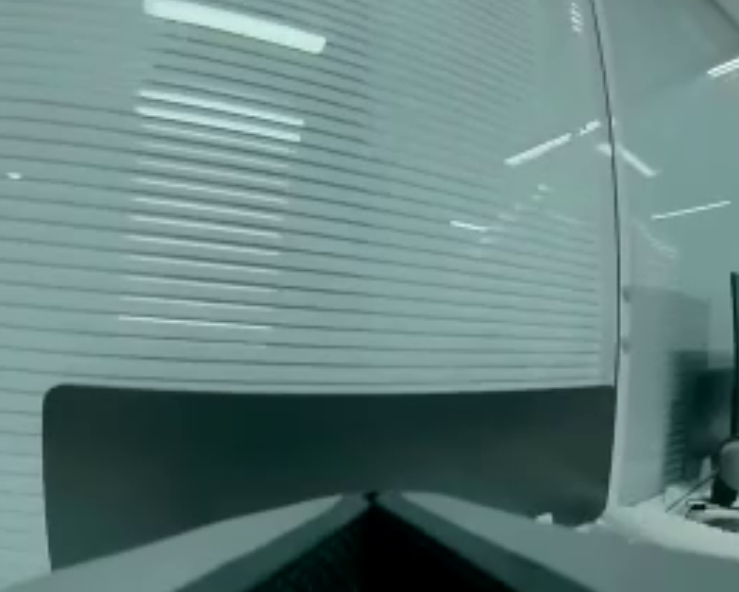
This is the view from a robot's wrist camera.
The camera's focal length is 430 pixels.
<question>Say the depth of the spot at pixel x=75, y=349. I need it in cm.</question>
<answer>37.7cm.</answer>
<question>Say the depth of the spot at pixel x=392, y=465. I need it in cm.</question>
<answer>48.1cm.</answer>
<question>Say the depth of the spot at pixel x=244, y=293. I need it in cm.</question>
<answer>45.4cm.</answer>
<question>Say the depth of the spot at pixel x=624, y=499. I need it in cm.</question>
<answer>72.9cm.</answer>
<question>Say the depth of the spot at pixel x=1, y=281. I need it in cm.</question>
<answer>34.8cm.</answer>
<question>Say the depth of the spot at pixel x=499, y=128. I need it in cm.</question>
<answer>62.2cm.</answer>
